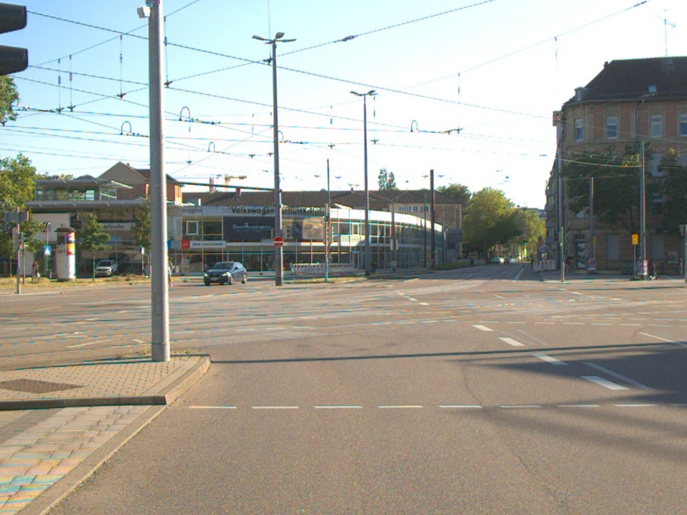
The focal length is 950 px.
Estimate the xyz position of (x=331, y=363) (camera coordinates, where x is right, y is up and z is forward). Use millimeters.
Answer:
(-185, -1574, 14797)

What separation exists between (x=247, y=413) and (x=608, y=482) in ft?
13.5

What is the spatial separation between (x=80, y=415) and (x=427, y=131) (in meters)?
22.5

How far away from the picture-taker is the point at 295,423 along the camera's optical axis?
9.28 metres

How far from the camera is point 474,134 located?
3175cm

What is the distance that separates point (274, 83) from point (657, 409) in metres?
46.4

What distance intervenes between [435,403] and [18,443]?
15.1 feet

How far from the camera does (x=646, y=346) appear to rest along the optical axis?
18031mm

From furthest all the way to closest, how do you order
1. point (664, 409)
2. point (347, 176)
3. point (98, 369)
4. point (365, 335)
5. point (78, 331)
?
point (347, 176) → point (78, 331) → point (365, 335) → point (98, 369) → point (664, 409)

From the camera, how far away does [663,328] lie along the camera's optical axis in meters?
22.0

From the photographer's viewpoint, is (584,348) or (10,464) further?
(584,348)

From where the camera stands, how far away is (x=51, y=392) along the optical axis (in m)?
10.4

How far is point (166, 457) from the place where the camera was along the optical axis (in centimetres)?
749

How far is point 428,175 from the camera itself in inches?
1936

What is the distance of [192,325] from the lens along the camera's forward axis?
22791 millimetres

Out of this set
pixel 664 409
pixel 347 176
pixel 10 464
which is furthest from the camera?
pixel 347 176

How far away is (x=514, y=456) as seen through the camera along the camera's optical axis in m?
7.75

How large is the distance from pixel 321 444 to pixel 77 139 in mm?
24546

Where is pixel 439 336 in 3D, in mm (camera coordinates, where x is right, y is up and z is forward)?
(1961, -1535, 19403)

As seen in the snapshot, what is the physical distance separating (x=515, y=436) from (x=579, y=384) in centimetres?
437

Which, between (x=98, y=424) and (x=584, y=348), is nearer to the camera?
(x=98, y=424)

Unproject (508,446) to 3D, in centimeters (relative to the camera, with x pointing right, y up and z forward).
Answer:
(144, -157, 830)

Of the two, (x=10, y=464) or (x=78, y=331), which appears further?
(x=78, y=331)
